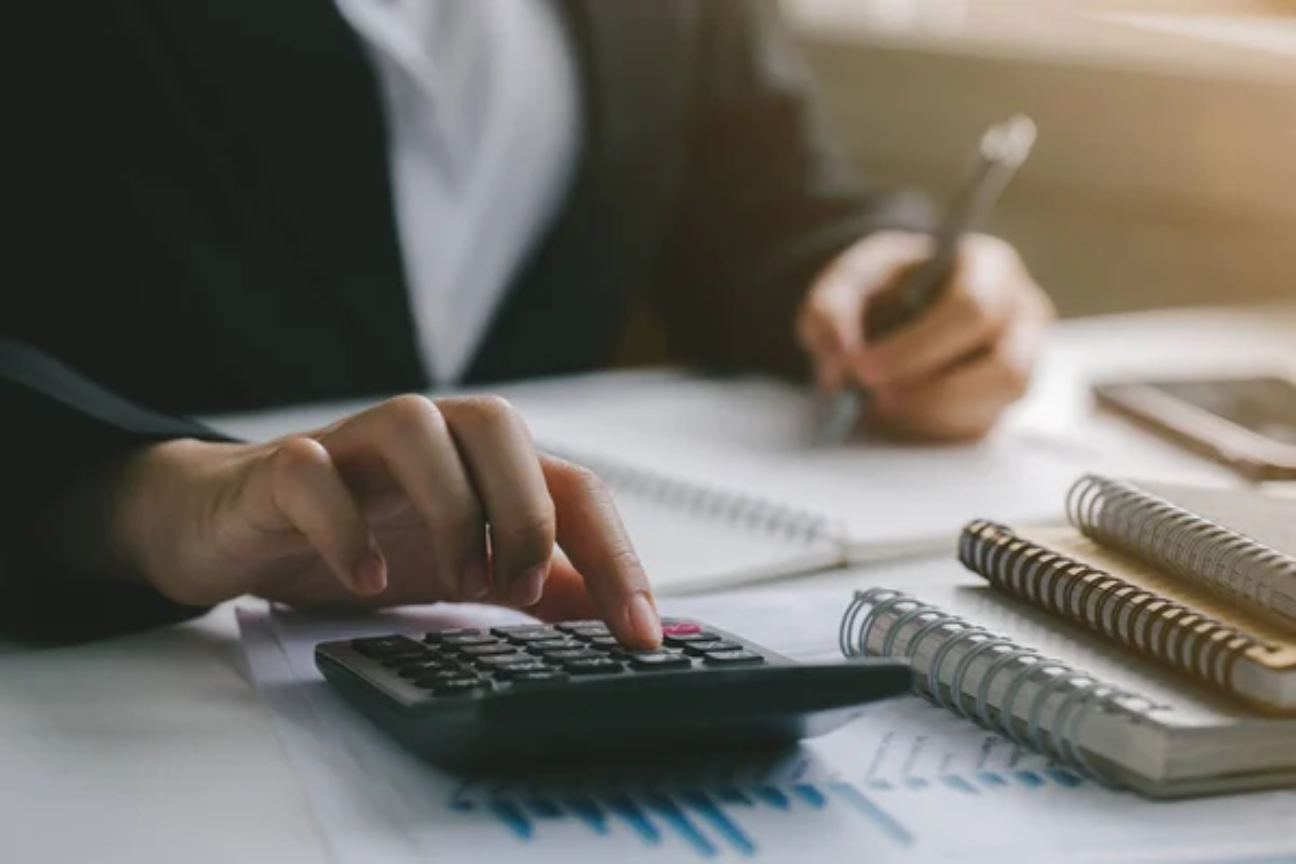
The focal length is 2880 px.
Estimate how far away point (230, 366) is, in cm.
112.7
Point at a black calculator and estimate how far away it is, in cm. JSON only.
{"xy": [592, 692], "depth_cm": 66.9}
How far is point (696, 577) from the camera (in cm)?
85.0
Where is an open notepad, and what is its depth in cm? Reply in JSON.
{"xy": [757, 476], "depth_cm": 97.7}
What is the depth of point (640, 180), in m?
1.254
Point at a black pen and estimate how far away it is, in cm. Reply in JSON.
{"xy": [942, 258], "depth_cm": 110.6}
